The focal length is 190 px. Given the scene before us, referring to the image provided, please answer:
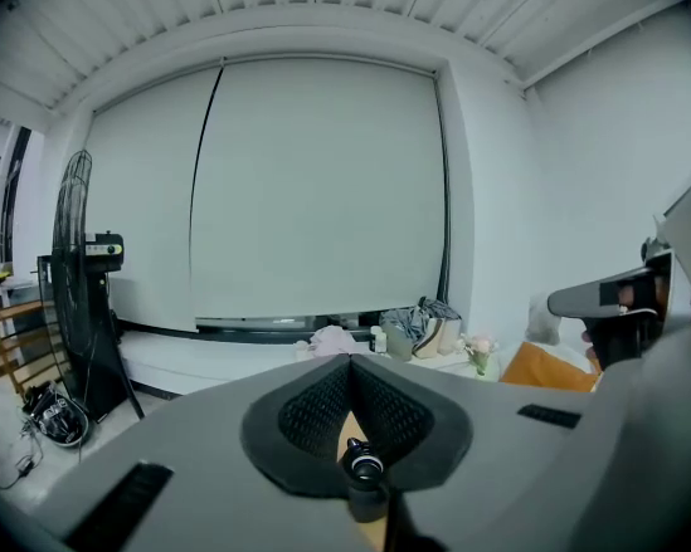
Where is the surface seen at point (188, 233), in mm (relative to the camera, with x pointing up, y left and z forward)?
(247, 953, 946)

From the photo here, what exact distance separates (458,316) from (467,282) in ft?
0.726

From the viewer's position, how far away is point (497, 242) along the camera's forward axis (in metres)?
1.000

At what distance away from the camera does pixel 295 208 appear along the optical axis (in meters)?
1.024

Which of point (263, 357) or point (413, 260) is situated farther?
point (413, 260)

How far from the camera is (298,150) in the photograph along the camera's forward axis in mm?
979

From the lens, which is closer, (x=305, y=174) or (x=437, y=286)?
(x=305, y=174)

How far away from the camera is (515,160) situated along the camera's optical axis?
3.148 feet

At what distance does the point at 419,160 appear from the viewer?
1.093m

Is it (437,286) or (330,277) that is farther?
(437,286)

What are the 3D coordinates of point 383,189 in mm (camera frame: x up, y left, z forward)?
(535, -231, 1084)

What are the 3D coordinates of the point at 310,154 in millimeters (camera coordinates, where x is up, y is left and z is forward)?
(722, 213, 991)

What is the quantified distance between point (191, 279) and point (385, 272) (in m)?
1.198

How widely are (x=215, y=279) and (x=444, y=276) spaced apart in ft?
4.845

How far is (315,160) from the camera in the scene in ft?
3.284

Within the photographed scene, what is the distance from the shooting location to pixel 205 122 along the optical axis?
0.863m

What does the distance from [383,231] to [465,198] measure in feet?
1.913

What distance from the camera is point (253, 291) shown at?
104.6cm

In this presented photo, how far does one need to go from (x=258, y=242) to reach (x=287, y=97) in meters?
0.973

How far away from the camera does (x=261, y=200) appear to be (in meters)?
0.990

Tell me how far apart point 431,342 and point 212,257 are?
1359 millimetres
